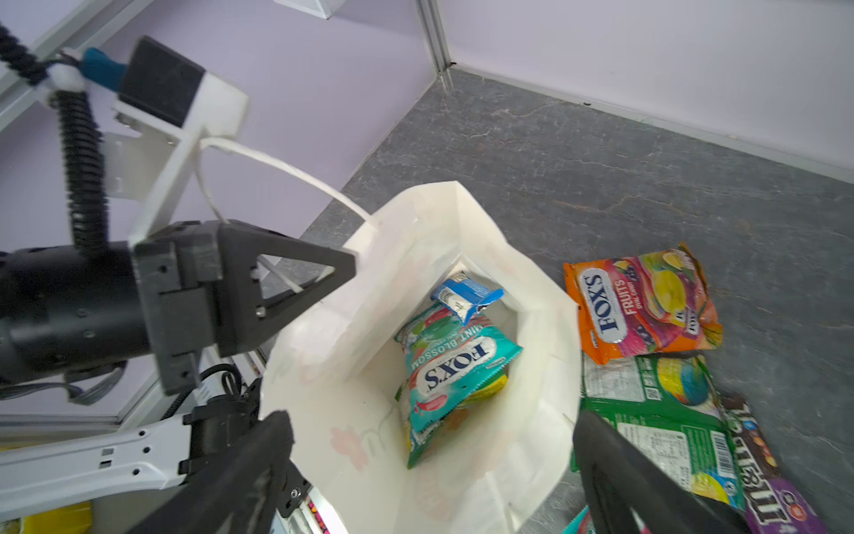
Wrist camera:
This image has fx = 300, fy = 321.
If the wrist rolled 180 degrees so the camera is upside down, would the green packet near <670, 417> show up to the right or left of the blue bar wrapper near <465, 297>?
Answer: Left
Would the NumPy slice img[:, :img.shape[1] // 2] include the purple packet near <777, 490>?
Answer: No
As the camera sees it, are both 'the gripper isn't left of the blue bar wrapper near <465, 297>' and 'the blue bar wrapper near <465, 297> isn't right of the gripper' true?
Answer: No
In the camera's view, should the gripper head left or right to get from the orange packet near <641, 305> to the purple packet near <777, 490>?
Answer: Right
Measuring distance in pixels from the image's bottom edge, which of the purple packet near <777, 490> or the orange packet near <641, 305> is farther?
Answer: The orange packet
